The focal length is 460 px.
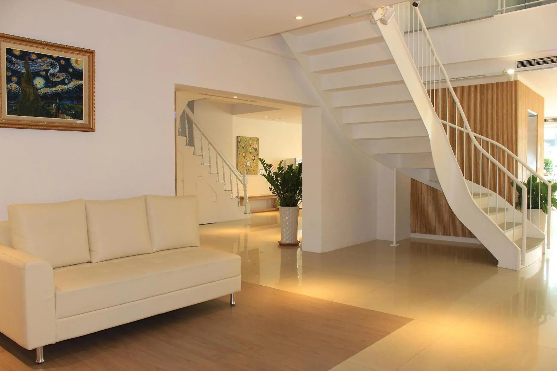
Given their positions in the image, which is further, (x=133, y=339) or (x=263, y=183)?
(x=263, y=183)

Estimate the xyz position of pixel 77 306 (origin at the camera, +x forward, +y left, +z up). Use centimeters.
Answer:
(301, 132, -79)

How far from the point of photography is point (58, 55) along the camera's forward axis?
12.7ft

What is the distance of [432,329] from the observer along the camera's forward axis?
351 centimetres

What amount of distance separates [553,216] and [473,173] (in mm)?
5794

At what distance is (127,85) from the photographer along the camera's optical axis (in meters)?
4.38

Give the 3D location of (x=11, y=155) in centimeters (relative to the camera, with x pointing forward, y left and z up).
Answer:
(365, 213, 23)

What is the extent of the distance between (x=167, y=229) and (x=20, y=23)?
6.84 ft

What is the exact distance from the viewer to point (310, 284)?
4879mm

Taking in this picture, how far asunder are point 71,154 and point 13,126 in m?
0.52

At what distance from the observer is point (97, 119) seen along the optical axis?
13.7ft

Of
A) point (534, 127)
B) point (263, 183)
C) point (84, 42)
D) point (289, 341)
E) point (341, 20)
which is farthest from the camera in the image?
point (263, 183)

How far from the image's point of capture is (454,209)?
597 centimetres

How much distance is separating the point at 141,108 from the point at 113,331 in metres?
2.12

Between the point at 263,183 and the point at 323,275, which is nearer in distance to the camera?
the point at 323,275

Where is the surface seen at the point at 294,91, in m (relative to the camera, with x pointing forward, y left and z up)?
(6.24, -0.22, 1.28)

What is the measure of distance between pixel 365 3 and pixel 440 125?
7.53 ft

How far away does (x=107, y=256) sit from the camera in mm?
3783

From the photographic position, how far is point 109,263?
3.69 m

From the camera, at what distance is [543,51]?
20.6 feet

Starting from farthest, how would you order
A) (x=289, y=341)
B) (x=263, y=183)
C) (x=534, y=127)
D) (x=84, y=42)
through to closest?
(x=263, y=183) → (x=534, y=127) → (x=84, y=42) → (x=289, y=341)

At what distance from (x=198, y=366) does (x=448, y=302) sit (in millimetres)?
2480
